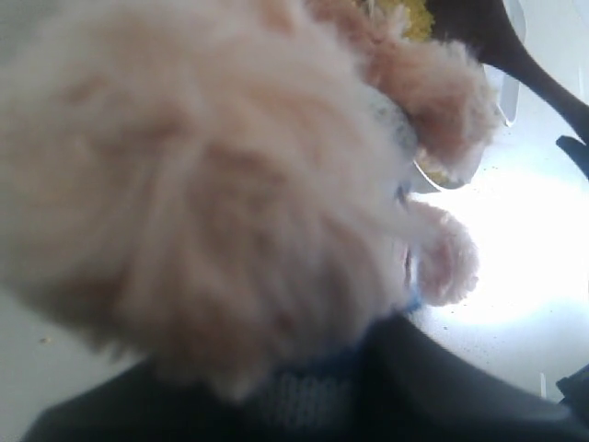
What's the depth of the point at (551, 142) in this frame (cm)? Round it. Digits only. 69
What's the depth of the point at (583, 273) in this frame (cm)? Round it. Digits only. 75
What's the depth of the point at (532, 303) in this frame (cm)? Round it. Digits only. 56
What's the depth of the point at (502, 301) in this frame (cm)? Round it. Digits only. 49
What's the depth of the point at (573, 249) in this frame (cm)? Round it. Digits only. 73
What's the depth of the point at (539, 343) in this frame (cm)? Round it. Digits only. 56
